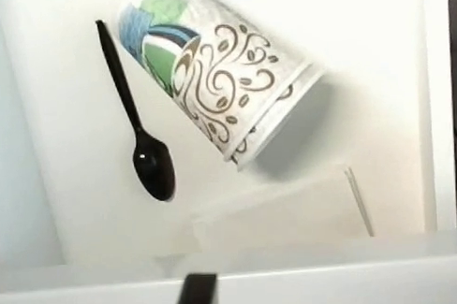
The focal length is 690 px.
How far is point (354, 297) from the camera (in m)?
0.39
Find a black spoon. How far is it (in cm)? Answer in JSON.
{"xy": [152, 155], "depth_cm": 51.7}
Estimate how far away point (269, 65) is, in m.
0.42
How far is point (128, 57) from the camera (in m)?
0.50
